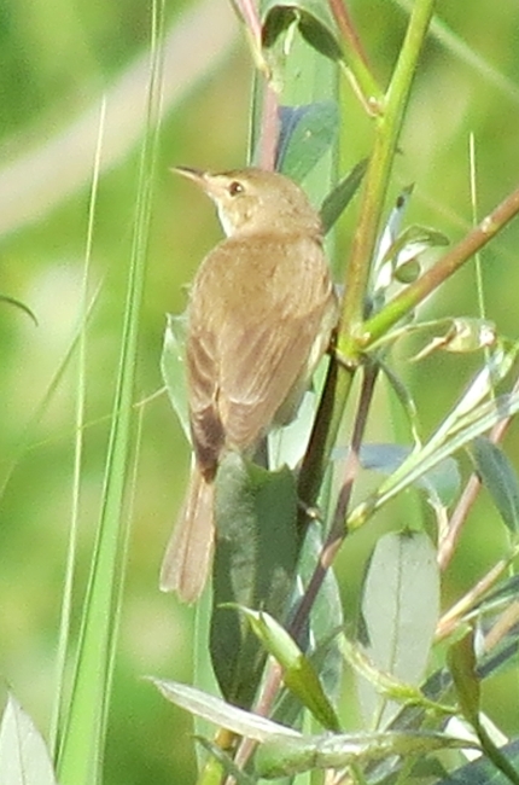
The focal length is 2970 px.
How far is the bird at x=248, y=341 from me, looking through this camera (cm)?
Answer:
89.5cm.
How far is the green leaf at x=249, y=567 from me, looking through this camera (cm)?
Answer:
69.1cm.
I'm about to grab the bird at x=248, y=341. How wide is it (cm)?
Answer:
4.0cm.
Need the bigger of the bird at x=248, y=341 and the green leaf at x=249, y=567.
Answer:
The bird.
